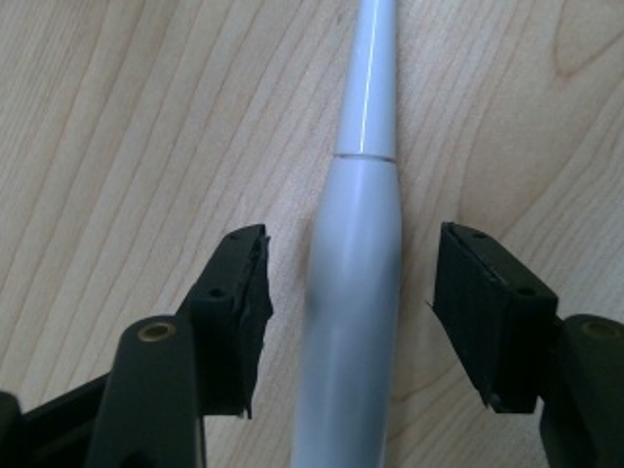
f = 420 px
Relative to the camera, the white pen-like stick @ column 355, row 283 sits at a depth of 3.6 inches.
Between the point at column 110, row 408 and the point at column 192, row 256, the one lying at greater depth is the point at column 192, row 256.
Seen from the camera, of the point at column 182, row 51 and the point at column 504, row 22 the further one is the point at column 182, row 51.
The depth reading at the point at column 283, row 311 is 5.0 inches.
